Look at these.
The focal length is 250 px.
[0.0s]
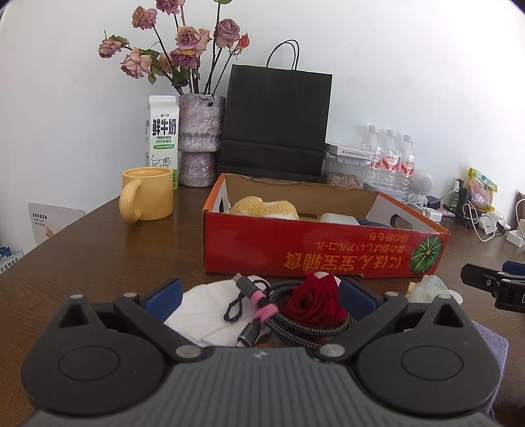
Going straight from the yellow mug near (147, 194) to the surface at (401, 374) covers 39.7 cm.
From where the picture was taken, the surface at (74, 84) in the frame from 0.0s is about 60.6 cm away.
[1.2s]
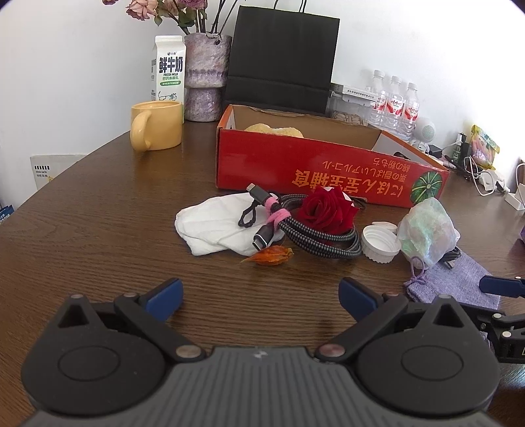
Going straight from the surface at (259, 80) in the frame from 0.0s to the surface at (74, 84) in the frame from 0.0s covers 70.8 cm.
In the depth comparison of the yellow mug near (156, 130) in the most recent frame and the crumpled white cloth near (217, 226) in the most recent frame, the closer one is the crumpled white cloth.
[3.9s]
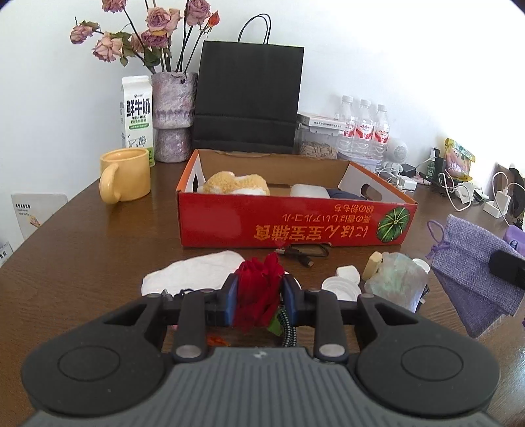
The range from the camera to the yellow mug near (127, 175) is 36.4 cm.
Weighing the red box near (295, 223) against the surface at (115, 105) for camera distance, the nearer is the red box near (295, 223).
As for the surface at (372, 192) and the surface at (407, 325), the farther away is the surface at (372, 192).
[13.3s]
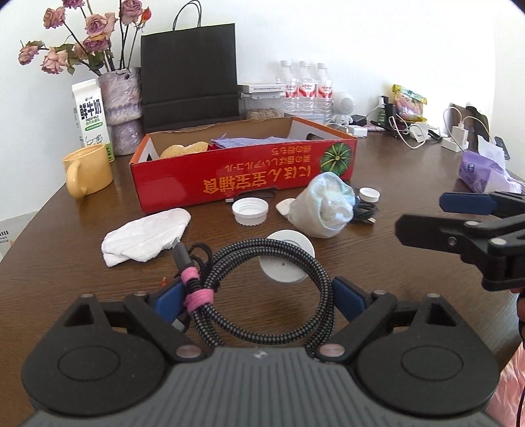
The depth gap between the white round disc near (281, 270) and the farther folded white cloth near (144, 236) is 8.2 cm.
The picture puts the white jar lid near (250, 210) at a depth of 27.7 cm.
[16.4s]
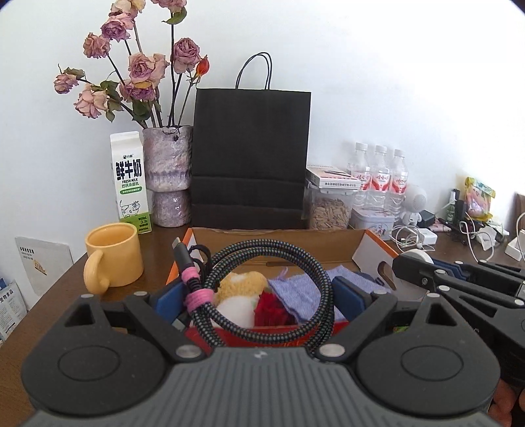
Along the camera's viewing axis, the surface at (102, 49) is 34.5 cm out.
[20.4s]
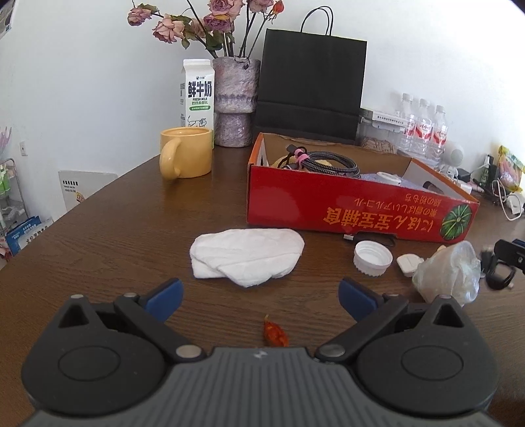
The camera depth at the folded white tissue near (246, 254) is 22.0 cm.
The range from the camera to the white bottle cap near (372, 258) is 22.1 cm.
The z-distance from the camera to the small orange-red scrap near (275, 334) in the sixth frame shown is 14.9 cm.
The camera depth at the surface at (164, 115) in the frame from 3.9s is 53.4 cm.
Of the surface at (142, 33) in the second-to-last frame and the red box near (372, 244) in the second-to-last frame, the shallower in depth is the red box near (372, 244) in the second-to-last frame.
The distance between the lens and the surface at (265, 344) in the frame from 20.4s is 15.3 cm.
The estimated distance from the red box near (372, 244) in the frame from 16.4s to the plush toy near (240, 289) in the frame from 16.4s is 26.3 cm.
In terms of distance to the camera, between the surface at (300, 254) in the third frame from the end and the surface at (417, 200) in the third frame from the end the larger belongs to the surface at (417, 200) in the third frame from the end.
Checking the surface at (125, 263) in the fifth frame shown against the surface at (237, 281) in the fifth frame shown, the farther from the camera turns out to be the surface at (125, 263) in the fifth frame shown.
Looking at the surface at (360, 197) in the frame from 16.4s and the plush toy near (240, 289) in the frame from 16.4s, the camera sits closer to the plush toy near (240, 289) in the frame from 16.4s.
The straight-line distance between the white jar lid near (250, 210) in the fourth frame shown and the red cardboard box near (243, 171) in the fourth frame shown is 6.5 cm.
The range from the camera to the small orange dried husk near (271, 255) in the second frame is 18.4 cm.
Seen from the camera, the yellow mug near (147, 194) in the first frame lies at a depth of 36.7 cm.
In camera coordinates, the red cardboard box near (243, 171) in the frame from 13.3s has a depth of 31.4 cm.
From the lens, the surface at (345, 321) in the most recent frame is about 17.2 cm away.
